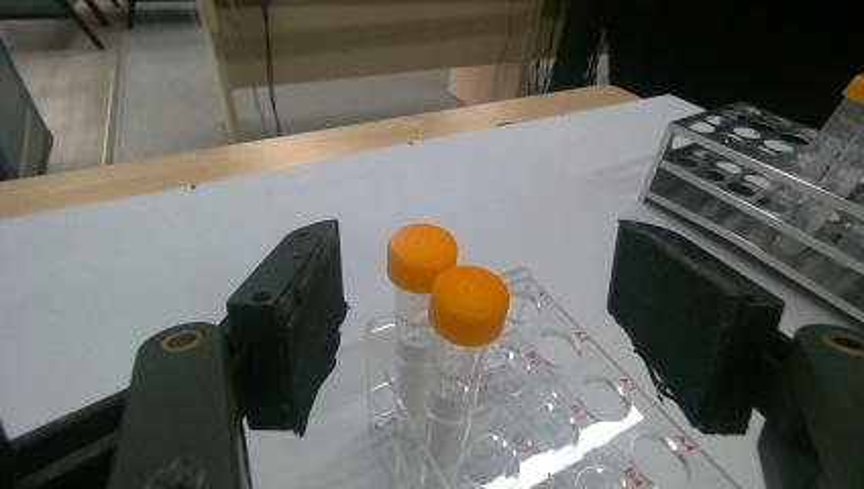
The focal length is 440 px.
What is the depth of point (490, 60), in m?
1.707
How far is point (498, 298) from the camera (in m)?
0.116
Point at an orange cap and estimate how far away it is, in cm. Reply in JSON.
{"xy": [469, 302], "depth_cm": 11.4}
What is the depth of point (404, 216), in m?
0.344
